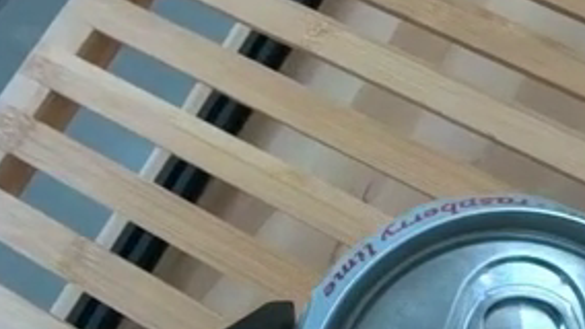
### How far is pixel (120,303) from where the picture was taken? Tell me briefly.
Approximately 0.229 meters.

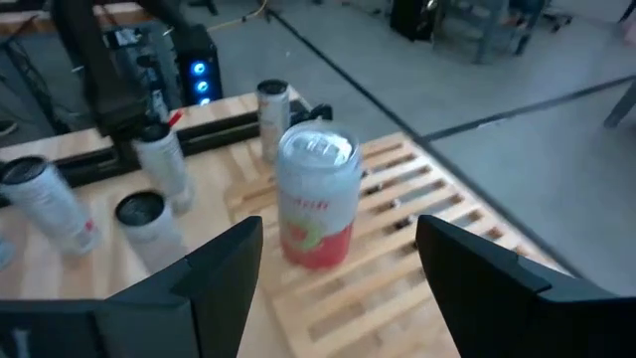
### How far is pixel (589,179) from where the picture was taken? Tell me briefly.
Approximately 1.882 meters.

